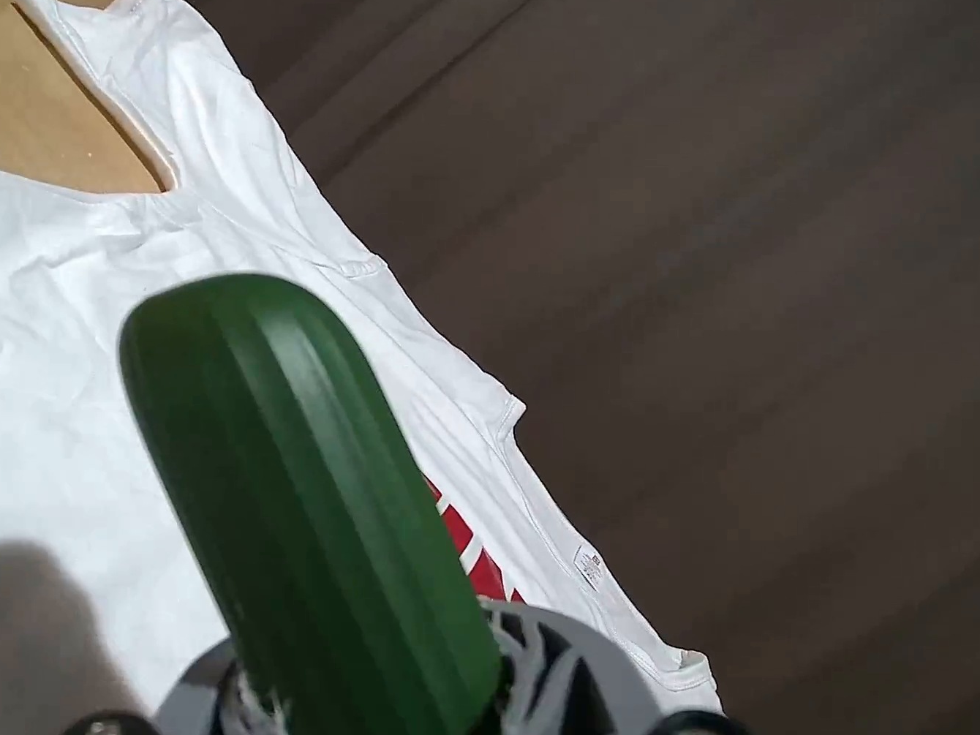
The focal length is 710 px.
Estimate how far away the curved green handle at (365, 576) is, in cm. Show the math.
Actual size: about 3.0 cm
Endpoints: (232, 635), (450, 539)
Apparent size = sqrt((450 - 232)^2 + (635 - 539)^2) = 238 px
Depth = focal length * actual size / apparent size = 710 * 3.0 / 238 = 8.9 cm
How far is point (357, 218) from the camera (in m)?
1.072
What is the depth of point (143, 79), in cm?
29.1
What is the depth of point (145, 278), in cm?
20.8
